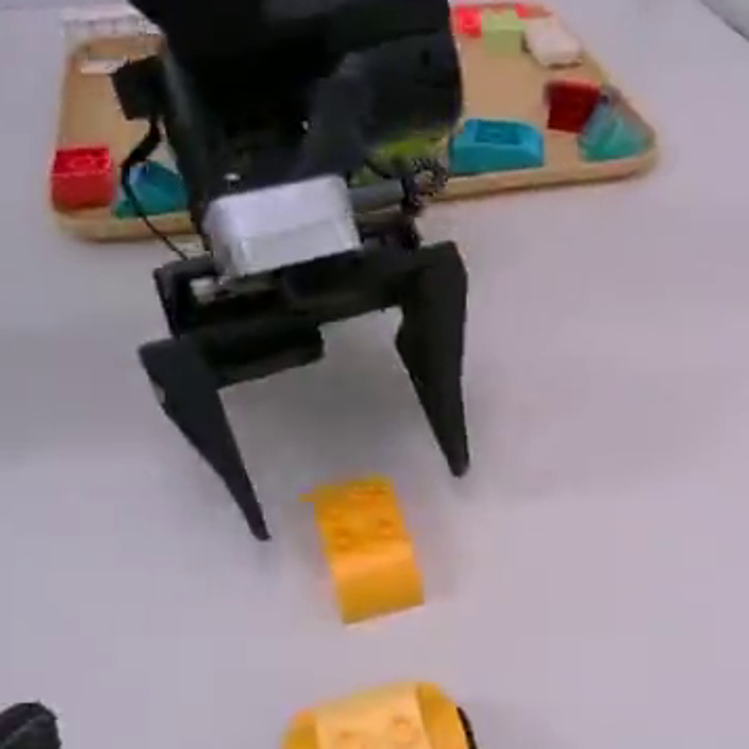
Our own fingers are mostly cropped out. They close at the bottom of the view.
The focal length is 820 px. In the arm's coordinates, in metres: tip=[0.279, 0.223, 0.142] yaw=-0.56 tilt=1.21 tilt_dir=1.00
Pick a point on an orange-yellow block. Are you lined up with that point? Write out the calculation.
Orange-yellow block: at (371, 551)
Where the gripper would land if lowered vertically: below the picture
Error right in the picture ≈ -0.027 m
Error up in the picture ≈ 0.143 m
Picture right, in the arm's axes = (cos(yaw), sin(yaw)) = (cos(-0.56), sin(-0.56)) = (0.847, -0.531)
Picture up, in the arm's axes = (-sin(yaw), cos(yaw)) = (0.531, 0.847)
Move = error right * picture right + error up * picture up = -0.027 * (0.847, -0.531) + 0.143 * (0.531, 0.847) = (0.053, 0.135) m
New position = tip + move = (0.279, 0.223) + (0.053, 0.135) = (0.332, 0.358) m
Length of the move = sqrt(0.053^2 + 0.135^2) = 0.145 m
Lined up (within 0.02 m)? 0.145 >= 0.02, so no
